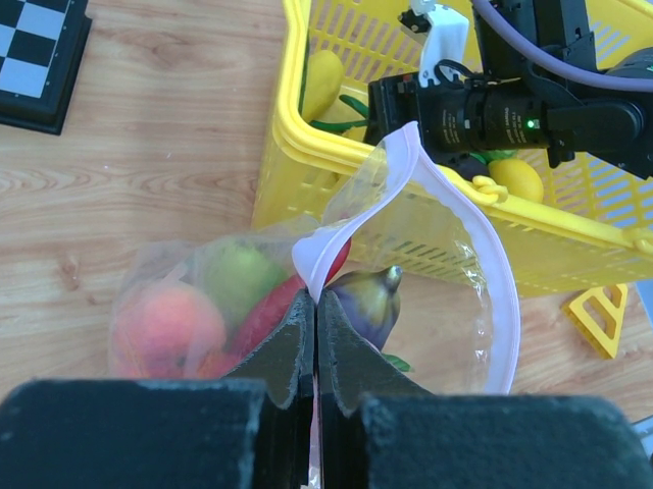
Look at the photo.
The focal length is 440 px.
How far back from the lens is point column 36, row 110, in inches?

Roughly 16 inches.

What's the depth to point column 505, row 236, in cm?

Looks like 36 centimetres.

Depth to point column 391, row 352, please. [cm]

The depth is 50 centimetres.

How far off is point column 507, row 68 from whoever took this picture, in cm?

Around 32 centimetres.

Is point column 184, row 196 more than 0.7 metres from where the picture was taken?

No.

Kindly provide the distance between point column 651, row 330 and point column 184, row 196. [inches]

approx 28 inches

